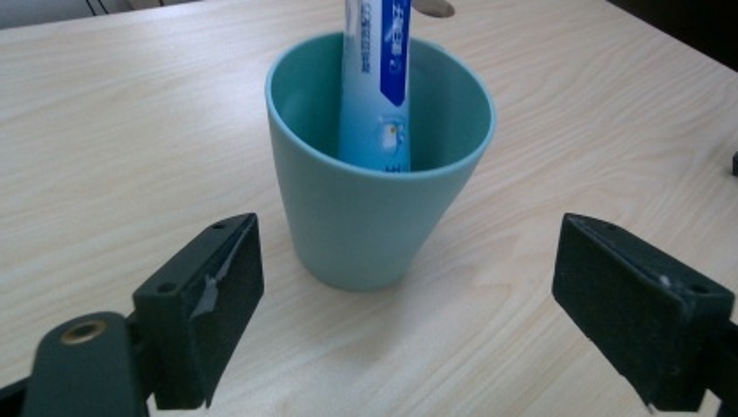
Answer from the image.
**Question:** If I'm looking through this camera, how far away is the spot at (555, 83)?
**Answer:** 35.6 centimetres

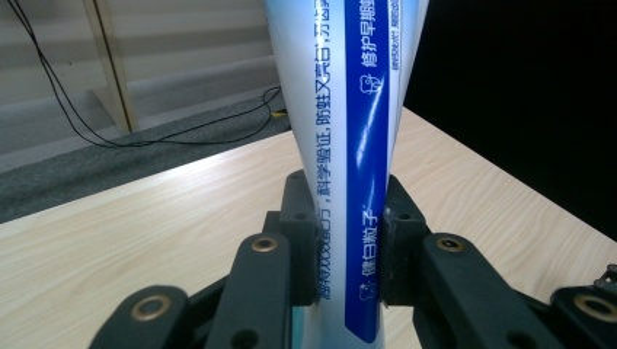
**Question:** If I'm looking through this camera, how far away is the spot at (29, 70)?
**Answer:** 106.2 centimetres

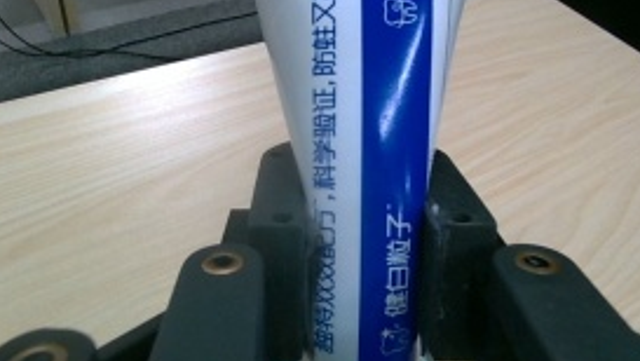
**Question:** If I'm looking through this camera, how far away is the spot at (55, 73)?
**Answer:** 128.5 centimetres

